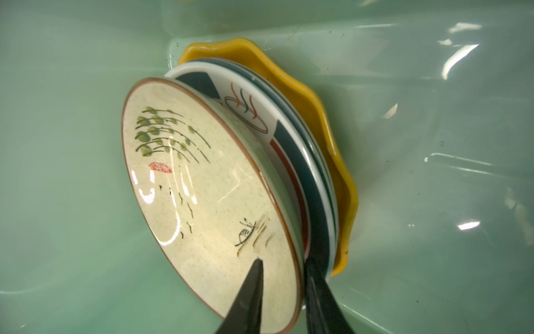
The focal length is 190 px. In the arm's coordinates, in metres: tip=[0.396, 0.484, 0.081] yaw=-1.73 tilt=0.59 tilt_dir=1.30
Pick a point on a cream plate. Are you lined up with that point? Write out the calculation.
Cream plate: at (202, 196)
Spot straight below the gripper: (322, 208)
Gap right in the image ≈ -0.081 m
Gap up in the image ≈ 0.004 m
Image right, in the arm's axes = (cos(yaw), sin(yaw)) = (cos(-1.73), sin(-1.73)) = (-0.159, -0.987)
Image up, in the arm's axes = (-sin(yaw), cos(yaw)) = (0.987, -0.159)
Move = gap right × image right + gap up × image up = -0.081 × (-0.159, -0.987) + 0.004 × (0.987, -0.159) = (0.017, 0.079) m
Goal = tip + move = (0.396, 0.484) + (0.017, 0.079) = (0.413, 0.563) m
Length of the move = √(0.017² + 0.079²) = 0.081 m
Lined up (within 0.02 m)? 0.081 ≥ 0.02, so no
